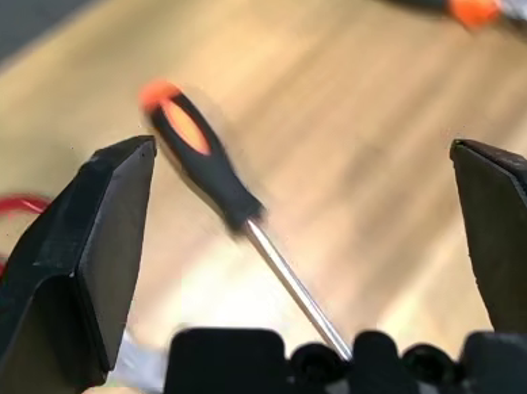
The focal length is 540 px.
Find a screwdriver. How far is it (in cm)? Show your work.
Position in the image: (201, 157)
Opposite edges: (152, 84), (317, 331)
Span in pixels = √((317 - 152)² + (331 - 84)²) = 297 px
True span ≈ 14.1 cm
Distance = focal length × true span / span in pixels = 540 × 14.1 / 297 = 25.6 cm
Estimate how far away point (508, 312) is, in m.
0.10
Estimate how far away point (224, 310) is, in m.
0.24
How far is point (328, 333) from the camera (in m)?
0.23
